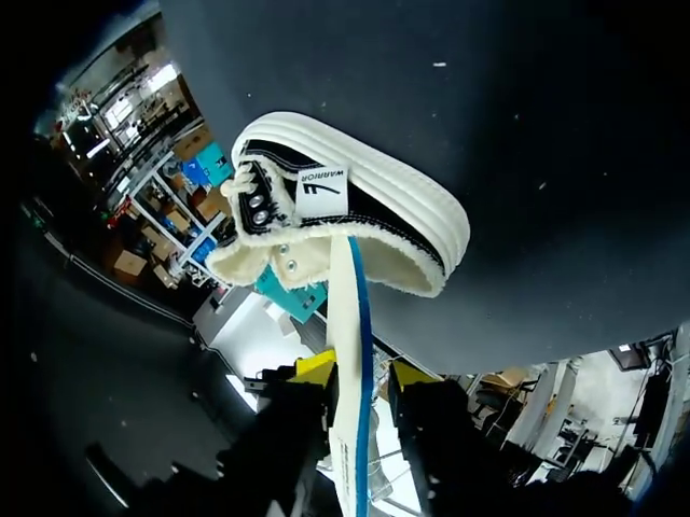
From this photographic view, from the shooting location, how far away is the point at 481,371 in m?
0.344

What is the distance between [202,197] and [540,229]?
10.234 feet

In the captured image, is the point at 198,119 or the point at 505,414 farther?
the point at 505,414

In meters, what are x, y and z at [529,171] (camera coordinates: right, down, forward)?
(0.082, -0.050, 0.078)

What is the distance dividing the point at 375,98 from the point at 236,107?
0.219 m

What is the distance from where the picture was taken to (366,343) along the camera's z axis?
102 mm

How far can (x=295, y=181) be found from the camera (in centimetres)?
14.5

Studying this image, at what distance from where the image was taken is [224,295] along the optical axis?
3.472 m

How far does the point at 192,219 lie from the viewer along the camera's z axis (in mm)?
2226

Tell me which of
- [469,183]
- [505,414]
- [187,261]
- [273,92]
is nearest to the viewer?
[469,183]

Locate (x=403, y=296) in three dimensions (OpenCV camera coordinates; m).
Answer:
(0.065, 0.032, 0.329)

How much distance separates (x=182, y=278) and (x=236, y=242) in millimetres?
4023

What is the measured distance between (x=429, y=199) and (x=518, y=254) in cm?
7.0

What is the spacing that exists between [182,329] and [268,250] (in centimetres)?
449.0

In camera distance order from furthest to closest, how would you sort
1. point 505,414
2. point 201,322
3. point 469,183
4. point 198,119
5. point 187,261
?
1. point 201,322
2. point 187,261
3. point 505,414
4. point 198,119
5. point 469,183

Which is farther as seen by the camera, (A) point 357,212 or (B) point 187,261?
(B) point 187,261

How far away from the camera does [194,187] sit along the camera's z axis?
219.1 cm

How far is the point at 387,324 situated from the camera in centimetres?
56.5

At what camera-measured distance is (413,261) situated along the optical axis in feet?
0.478

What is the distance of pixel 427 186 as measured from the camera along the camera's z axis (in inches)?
5.07

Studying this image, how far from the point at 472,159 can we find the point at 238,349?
13.116 ft

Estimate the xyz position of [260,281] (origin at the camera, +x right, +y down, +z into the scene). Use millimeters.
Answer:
(-229, 16, 487)

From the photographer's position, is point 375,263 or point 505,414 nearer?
point 375,263
